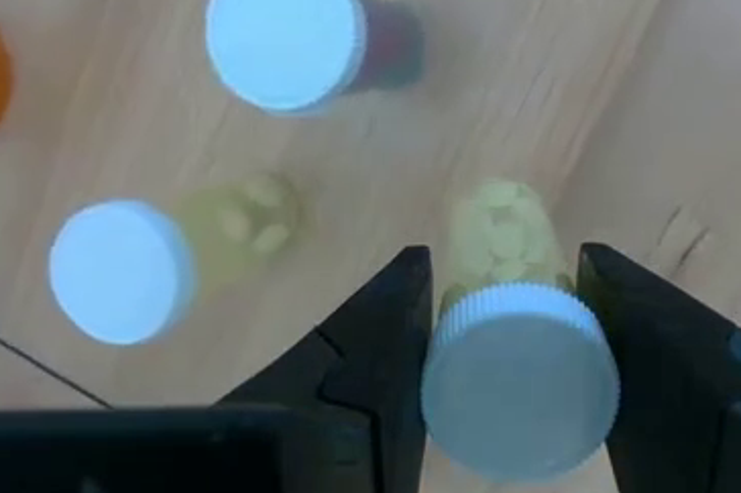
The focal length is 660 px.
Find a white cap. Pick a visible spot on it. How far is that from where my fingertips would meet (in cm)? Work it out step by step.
Where the fingertips would meet: at (501, 278), depth ≈ 11.0 cm
White cap: at (522, 373), depth ≈ 8.2 cm
Forward = object depth - fingertip depth = 8.2 - 11.0 = -2.8 cm
Right of the fingertips ≈ 0.0 cm
Down from the fingertips ≈ 0.7 cm
Total distance = √(forward² + right² + down²) = √((-2.8)² + 0.0² + 0.7²) = 2.9 cm
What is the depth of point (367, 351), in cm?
6.9
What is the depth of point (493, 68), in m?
0.165
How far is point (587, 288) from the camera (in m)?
0.094
